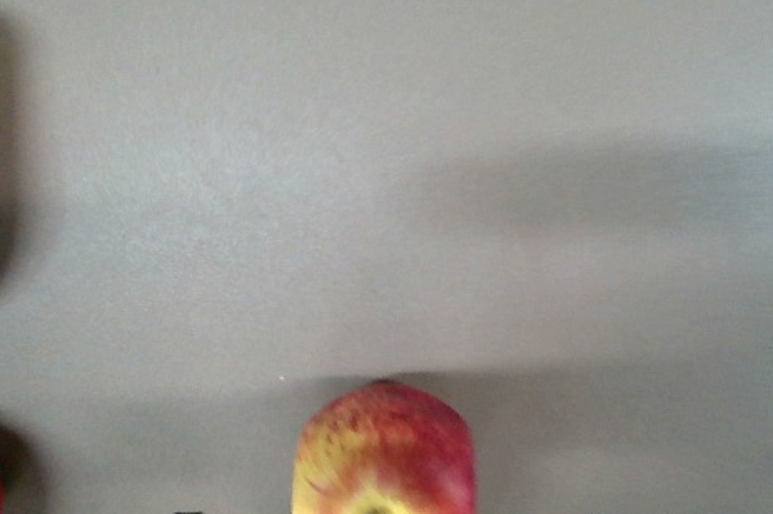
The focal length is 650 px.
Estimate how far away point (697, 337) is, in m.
0.253
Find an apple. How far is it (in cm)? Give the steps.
Location: (384, 494)
Edges: (293, 496), (476, 496)
Size in the image = 476 - 293 = 183 px
Actual size ≈ 5.9 cm
Depth = focal length · actual size / size in the image = 650 · 5.9 / 183 = 21.0 cm
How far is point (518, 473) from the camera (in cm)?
26.4
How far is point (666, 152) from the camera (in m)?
0.241
